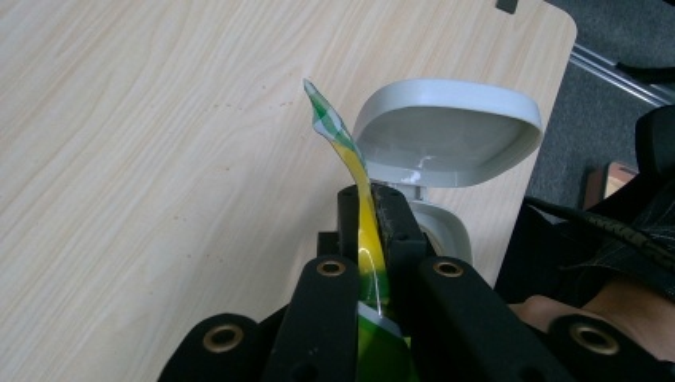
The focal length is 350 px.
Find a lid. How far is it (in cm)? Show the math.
Position in the image: (446, 131)
Endpoints: (356, 127), (540, 140)
Apparent size = sqrt((540 - 356)^2 + (140 - 127)^2) = 184 px
Actual size ≈ 7.3 cm
Distance from the camera = focal length * actual size / apparent size = 350 * 7.3 / 184 = 13.9 cm
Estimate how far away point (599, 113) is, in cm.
111.4
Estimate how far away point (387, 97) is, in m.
0.13
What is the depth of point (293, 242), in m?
0.28
